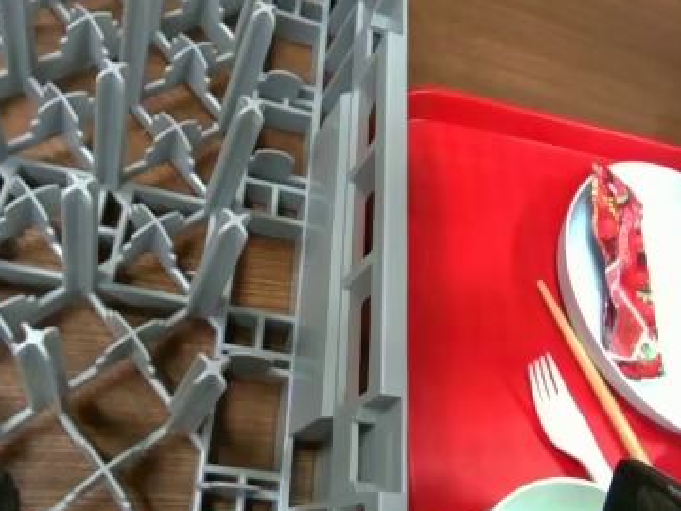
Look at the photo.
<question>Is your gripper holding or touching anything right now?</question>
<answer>No, I don't see it holding or touching anything.</answer>
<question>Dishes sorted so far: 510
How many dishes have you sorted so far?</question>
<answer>510 dishes</answer>
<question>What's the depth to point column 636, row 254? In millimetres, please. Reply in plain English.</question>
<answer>Point column 636, row 254 has a depth from the camera of 390mm.</answer>
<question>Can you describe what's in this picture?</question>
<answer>A grey plastic dish rack stands on a wooden surface beside a red tray that holds a white dish with a red wrapper in it, a white fork, a thin wooden stick and a pale green round dish.</answer>
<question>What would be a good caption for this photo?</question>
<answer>A grey dish rack next to a red tray of tableware.</answer>
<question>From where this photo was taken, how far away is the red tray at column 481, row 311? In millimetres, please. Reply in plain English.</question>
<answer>The red tray at column 481, row 311 is at a depth of 344mm.</answer>
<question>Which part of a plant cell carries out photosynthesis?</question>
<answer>The chloroplast</answer>
